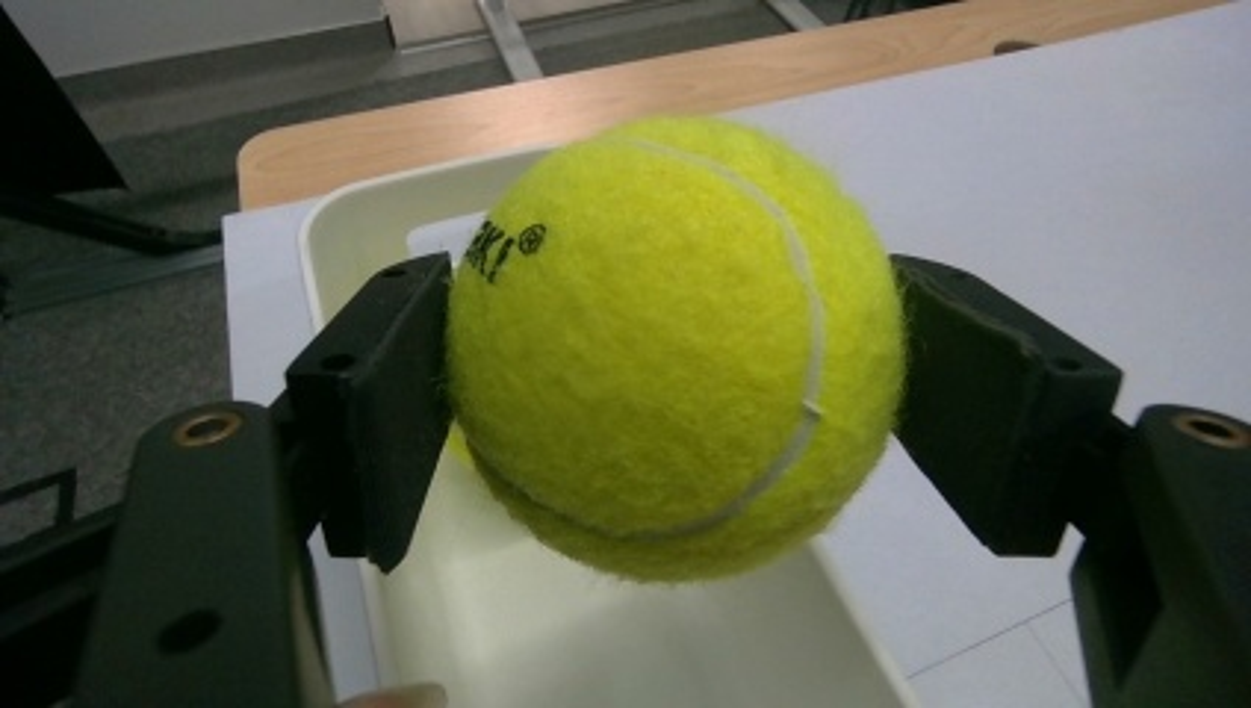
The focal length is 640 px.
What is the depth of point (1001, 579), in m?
0.233
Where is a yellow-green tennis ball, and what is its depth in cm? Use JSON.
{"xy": [671, 340], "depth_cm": 6.2}
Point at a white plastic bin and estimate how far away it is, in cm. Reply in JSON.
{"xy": [343, 222], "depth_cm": 20.6}
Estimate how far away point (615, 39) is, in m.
1.693
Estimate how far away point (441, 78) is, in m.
1.556
